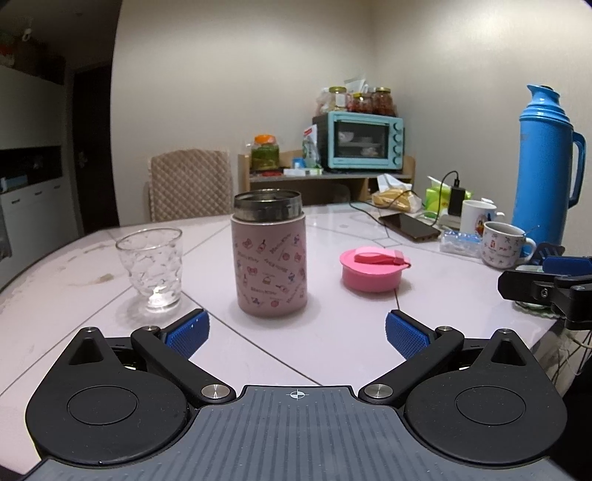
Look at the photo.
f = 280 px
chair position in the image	(x=190, y=188)
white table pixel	(x=326, y=326)
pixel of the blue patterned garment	not in frame
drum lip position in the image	no drum lip visible
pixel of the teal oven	(x=365, y=142)
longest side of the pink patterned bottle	14.9cm
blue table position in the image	no blue table in this image
